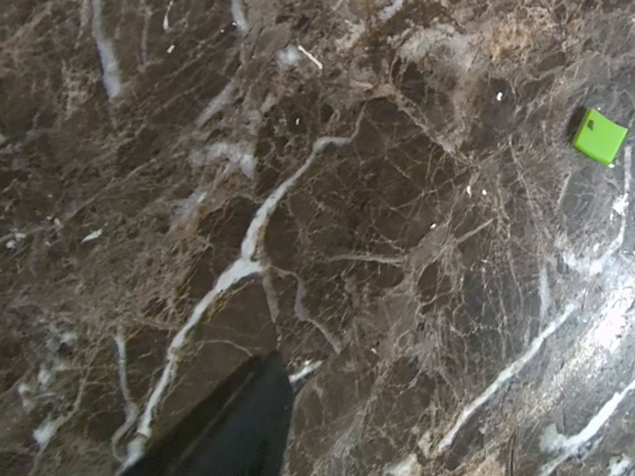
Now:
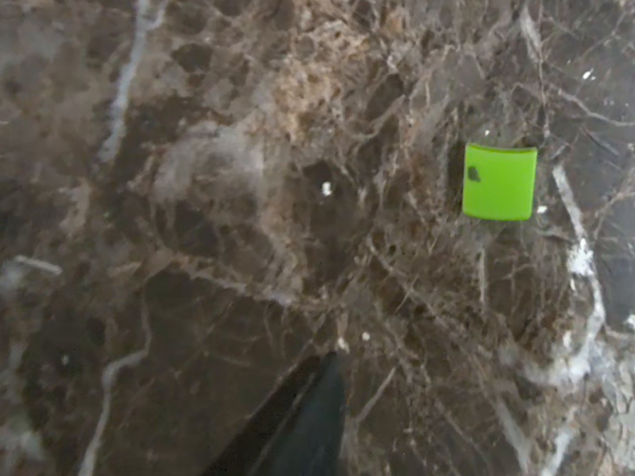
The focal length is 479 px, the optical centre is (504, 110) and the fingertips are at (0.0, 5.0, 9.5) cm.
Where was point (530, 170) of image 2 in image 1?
[619, 138]
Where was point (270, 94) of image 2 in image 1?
[491, 29]
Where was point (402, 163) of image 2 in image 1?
[546, 102]
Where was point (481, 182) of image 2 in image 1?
[593, 131]
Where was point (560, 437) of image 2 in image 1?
[569, 305]
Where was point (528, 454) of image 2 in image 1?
[547, 308]
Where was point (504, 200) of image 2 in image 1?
[601, 147]
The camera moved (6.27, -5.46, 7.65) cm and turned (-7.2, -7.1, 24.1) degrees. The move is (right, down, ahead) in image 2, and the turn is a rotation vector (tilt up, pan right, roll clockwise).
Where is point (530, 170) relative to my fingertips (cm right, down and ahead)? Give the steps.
Same point in image 1: (619, 138)
Lens distortion: small
Corrected for the turn = (619, 138) rotated by (7.2, 7.1, -24.1) degrees = (672, 15)
Shift in y = 15 - 170 = -155 px
Pixels from centre = 15 - 110 = -95 px
Depth = (focal length × move down - pixels from centre × move ahead) / shift = (479 × (-5.46) - (-95) × 7.65) / (-155) = (-2615.34 - (-726.75)) / (-155) = -1888.59 / (-155) = 12.2 cm
Right of the camera = (x - centre x) × depth / focal length = (530 - 504) × 12.2 / 479 = 0.7 cm
Down from the camera = (y - centre y) × depth / focal length = (170 - 110) × 12.2 / 479 = 1.5 cm
Offset = (right, down, depth) - fingertips = (0.7, 1.5, 12.2) - (0.0, 5.0, 9.5) = (0.7, -3.5, 2.7) cm
Would closing now pinch that exact spot? no
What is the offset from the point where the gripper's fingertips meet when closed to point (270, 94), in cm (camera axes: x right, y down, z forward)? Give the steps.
Same point in image 1: (491, 29)
Lens distortion: small
Corrected for the turn = (491, 29) rotated by (7.2, 7.1, -24.1) degrees = (504, -32)
Shift in x = 504 - 270 = 234 px
Pixels from centre = 504 - 504 = 0 px
Depth = (focal length × move right - pixels from centre × move ahead) / shift = (479 × 6.27 - 0 × 7.65) / 234 = (3003.33 - 0) / 234 = 3003.33 / 234 = 12.8 cm
Right of the camera = (x - centre x) × depth / focal length = (270 - 504) × 12.8 / 479 = -6.3 cm
Down from the camera = (y - centre y) × depth / focal length = (94 - 110) × 12.8 / 479 = -0.4 cm
Offset = (right, down, depth) - fingertips = (-6.3, -0.4, 12.8) - (0.0, 5.0, 9.5) = (-6.3, -5.4, 3.3) cm
Would closing now pinch that exact spot? no
